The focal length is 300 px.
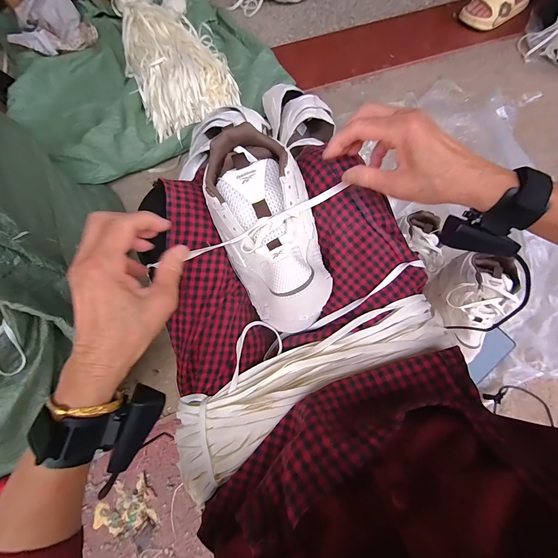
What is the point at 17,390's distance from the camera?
47.3cm

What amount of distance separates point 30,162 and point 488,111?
42.36 inches

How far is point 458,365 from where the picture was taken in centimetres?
28.7

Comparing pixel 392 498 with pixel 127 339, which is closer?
pixel 392 498

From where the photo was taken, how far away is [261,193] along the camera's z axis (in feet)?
1.06

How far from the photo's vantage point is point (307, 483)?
8.60 inches

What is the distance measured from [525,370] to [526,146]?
644 mm

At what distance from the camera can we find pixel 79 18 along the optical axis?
930 millimetres

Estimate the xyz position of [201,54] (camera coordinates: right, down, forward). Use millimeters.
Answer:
(-219, -638, 855)

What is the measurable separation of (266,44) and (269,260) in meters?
0.94

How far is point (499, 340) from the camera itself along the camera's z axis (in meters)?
0.72

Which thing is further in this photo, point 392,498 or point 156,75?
point 156,75

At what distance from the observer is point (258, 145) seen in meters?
0.35

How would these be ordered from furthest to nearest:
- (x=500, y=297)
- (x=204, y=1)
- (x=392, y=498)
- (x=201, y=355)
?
(x=204, y=1), (x=500, y=297), (x=201, y=355), (x=392, y=498)

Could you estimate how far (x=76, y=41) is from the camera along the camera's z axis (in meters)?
0.93

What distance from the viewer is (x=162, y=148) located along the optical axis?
79.8 centimetres

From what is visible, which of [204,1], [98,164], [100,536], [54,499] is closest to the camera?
[54,499]

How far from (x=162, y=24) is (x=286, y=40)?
36.9cm

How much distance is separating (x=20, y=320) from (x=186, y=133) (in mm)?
592

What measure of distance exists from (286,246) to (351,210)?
9.2 cm

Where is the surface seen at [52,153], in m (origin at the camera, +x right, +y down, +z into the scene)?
(-0.558, -0.310, 0.739)

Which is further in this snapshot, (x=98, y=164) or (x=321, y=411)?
(x=98, y=164)

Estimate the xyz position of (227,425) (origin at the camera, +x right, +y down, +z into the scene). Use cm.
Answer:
(-5.5, 15.7, 32.3)
